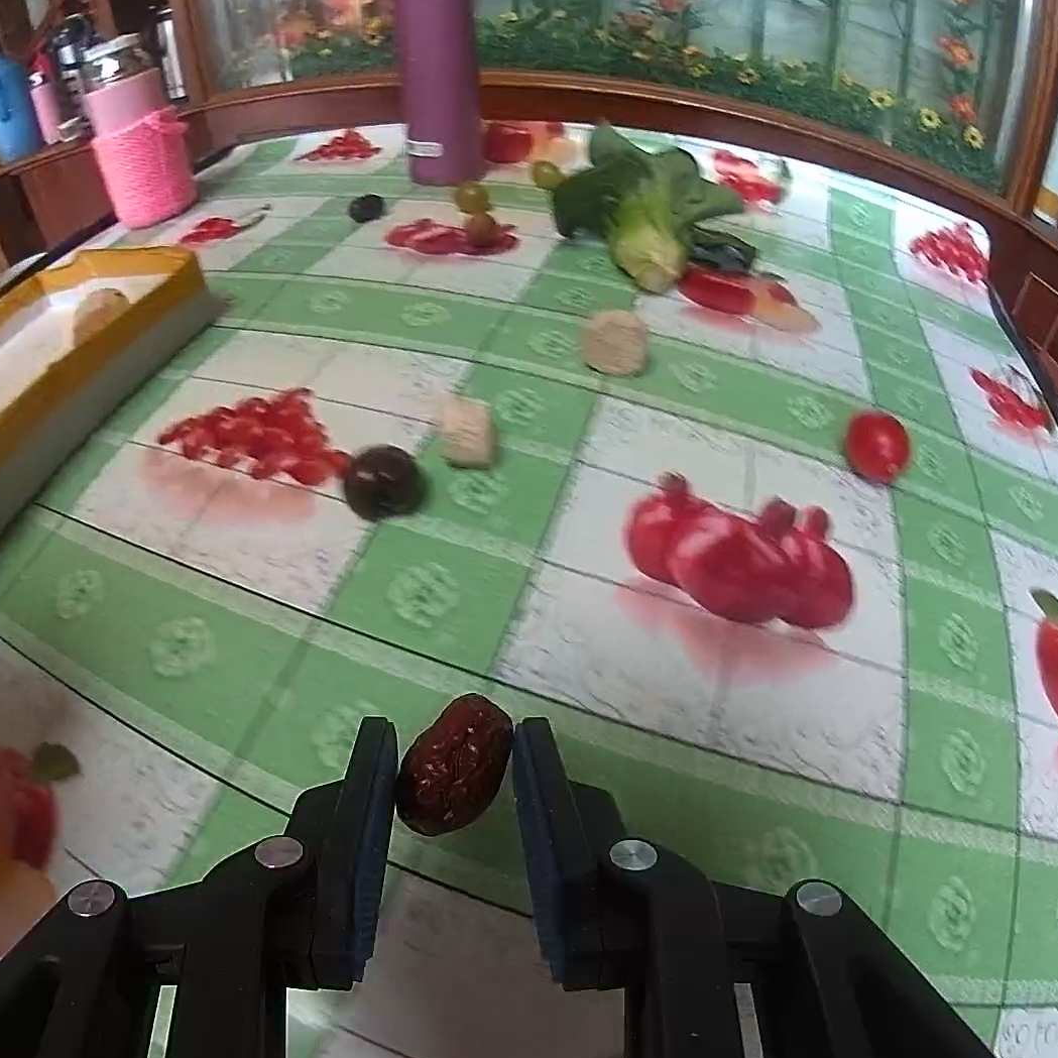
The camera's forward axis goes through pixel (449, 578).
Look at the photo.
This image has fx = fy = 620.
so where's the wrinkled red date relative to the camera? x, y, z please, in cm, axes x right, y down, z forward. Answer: 0.2, 3.9, 11.5
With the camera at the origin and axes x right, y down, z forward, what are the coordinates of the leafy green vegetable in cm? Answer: 11.1, -20.7, 29.1
